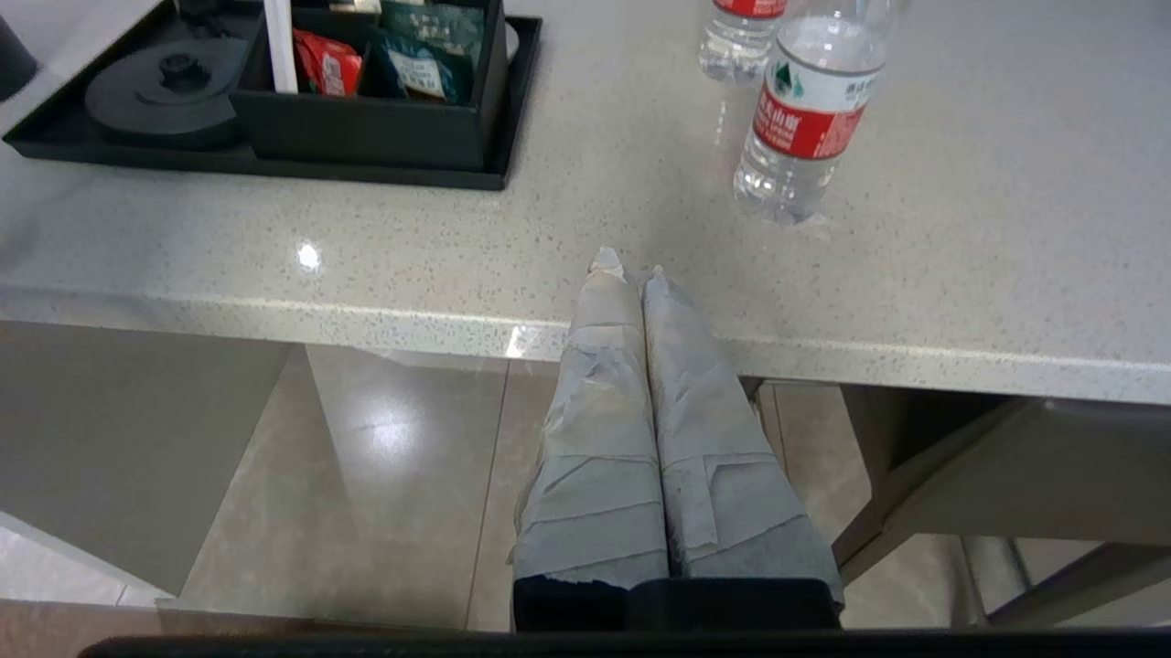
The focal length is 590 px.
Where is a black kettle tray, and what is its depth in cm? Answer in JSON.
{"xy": [55, 133], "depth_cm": 43.5}
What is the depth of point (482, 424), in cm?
133.9
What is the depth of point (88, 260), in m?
0.367
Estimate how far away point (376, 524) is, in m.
1.194
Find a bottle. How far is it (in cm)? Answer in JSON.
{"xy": [827, 62], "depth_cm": 31.8}
